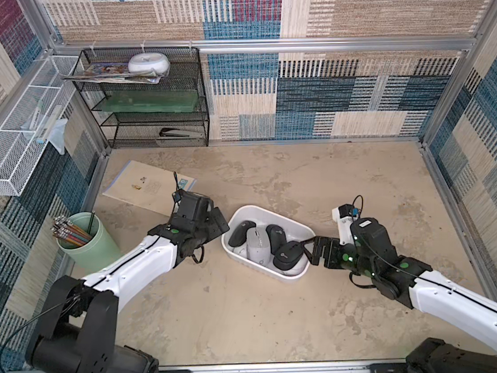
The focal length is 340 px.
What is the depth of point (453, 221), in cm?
103.2
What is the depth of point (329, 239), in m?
0.752
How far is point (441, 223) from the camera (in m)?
1.019
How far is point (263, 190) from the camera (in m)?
1.094
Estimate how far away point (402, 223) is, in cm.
102.2
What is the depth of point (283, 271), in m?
0.891
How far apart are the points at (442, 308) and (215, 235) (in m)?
0.485
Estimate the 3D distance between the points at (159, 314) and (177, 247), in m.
0.336
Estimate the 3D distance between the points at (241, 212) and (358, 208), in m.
0.348
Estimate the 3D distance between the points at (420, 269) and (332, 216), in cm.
23.4
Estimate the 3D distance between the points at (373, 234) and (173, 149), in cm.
79.5
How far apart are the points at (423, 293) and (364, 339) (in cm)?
31.9
